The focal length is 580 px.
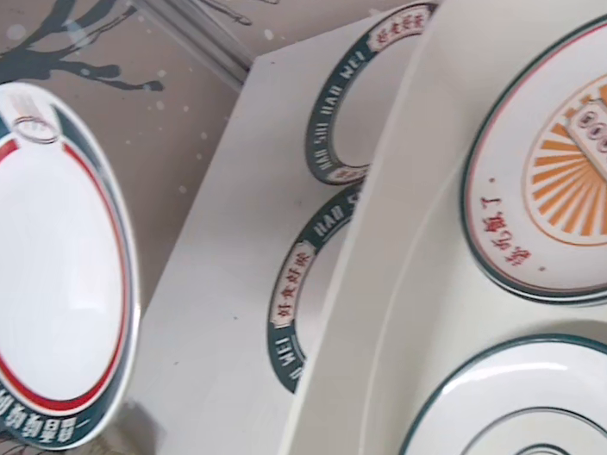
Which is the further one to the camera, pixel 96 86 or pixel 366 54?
pixel 96 86

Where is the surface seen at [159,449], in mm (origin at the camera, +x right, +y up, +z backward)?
(-141, -210, -585)

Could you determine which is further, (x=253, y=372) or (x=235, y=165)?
(x=235, y=165)

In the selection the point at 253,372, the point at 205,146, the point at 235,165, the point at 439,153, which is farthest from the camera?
the point at 205,146

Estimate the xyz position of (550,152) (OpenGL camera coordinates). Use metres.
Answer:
(0.160, 0.044, -0.364)

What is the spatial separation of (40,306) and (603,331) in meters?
0.32

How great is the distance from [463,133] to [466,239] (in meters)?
0.08

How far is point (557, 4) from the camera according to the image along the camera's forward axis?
381 millimetres

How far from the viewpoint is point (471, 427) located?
31.7cm

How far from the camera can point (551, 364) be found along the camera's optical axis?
0.30 metres

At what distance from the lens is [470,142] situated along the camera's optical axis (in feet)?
1.34

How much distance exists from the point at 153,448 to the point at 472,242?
403mm

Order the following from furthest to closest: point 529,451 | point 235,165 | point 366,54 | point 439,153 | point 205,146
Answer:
point 205,146 > point 235,165 > point 366,54 > point 439,153 > point 529,451

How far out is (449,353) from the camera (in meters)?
0.36

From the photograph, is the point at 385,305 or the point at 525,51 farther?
the point at 525,51

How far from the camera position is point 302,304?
511 millimetres

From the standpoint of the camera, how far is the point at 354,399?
1.118 feet

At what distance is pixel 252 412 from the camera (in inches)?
19.82

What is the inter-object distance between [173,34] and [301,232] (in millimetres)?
399

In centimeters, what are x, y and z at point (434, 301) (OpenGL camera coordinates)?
(8.8, -4.6, -37.3)

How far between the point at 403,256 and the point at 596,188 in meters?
0.12

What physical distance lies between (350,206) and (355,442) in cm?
22.3

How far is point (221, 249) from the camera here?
0.67m
